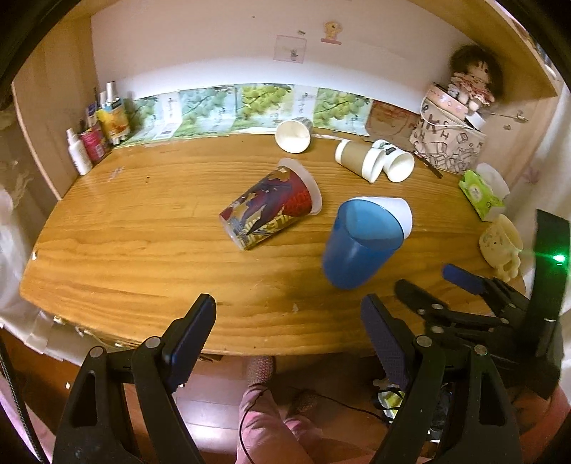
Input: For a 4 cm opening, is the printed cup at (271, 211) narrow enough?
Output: No
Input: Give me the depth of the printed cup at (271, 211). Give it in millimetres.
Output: Depth: 251 mm.
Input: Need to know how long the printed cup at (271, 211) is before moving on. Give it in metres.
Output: Roughly 0.121 m.
